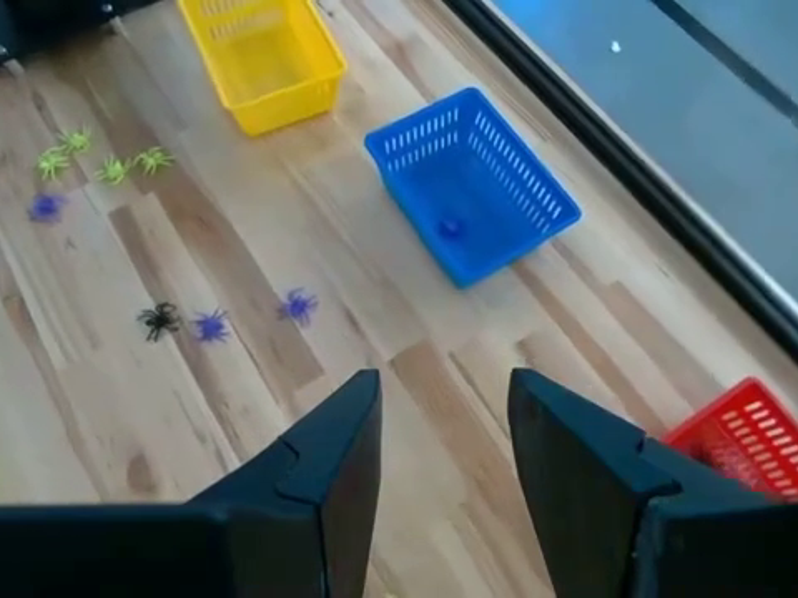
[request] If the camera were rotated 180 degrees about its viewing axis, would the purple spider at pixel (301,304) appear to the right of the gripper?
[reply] yes
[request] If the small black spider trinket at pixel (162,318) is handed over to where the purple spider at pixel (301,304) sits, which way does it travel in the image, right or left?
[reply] right
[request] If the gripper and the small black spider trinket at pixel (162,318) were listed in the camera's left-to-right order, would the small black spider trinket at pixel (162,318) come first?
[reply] yes
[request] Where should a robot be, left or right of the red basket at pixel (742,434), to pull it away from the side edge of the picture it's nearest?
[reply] left
